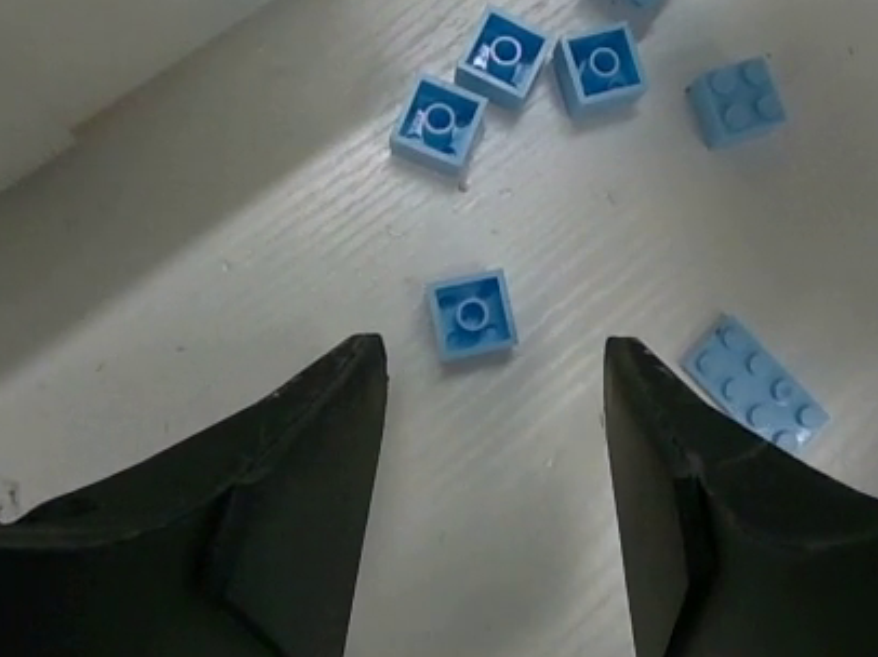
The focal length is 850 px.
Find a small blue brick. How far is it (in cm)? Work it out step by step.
Position in the image: (470, 305)
Endpoints: (435, 323), (509, 309)
Span in pixels = sqrt((509 - 435)**2 + (323 - 309)**2) = 75 px
Real span ~ 1.6 cm
Distance = focal length * real span / span in pixels = 850 * 1.6 / 75 = 18.1 cm
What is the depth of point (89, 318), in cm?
16.9
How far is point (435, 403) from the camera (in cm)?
17.7
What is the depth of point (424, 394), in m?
0.177
